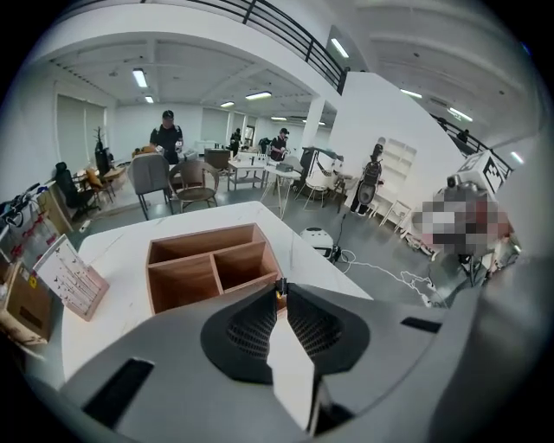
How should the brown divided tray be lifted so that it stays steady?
Grip its outer walls and keep it level.
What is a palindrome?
A palindrome is a word or phrase that reads the same forwards and backwards.
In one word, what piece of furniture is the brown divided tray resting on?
Table
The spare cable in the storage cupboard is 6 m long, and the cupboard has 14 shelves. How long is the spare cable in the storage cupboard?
6 m
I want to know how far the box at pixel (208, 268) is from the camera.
~7.4 inches
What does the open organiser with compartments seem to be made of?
It seems to be made of wood.
